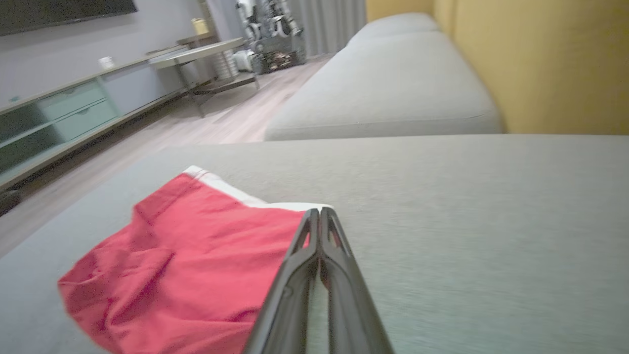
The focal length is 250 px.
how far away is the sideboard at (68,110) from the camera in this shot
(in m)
In this image, the depth of the sideboard at (68,110) is roughly 1.73 meters.

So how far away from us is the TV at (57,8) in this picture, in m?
The distance from the camera to the TV at (57,8) is 1.82 meters.

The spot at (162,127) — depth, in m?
The camera's distance to the spot at (162,127) comes out to 2.13 meters.

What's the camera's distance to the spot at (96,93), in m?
The camera is separated from the spot at (96,93) by 1.90 meters.

